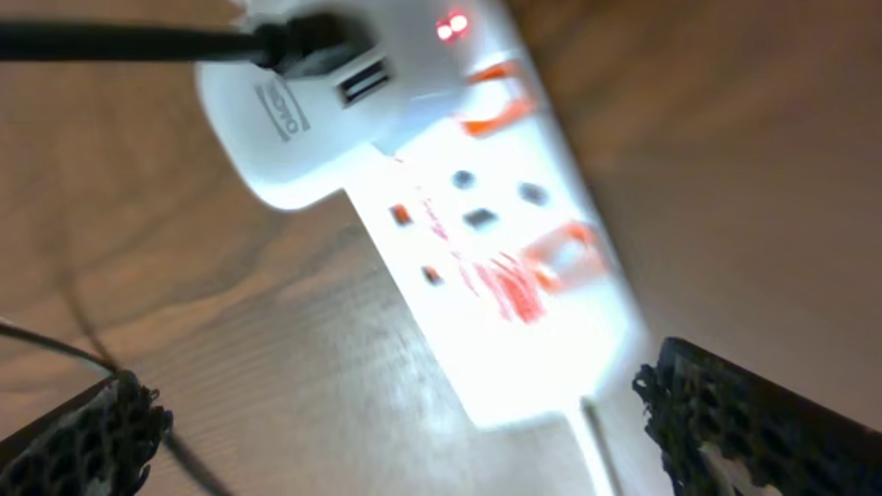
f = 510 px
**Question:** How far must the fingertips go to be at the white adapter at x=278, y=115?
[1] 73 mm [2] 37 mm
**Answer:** [1]

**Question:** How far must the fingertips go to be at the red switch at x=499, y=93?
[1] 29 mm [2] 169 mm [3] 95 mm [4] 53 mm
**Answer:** [3]

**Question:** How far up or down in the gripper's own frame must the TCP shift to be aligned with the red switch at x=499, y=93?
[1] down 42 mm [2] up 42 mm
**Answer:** [2]

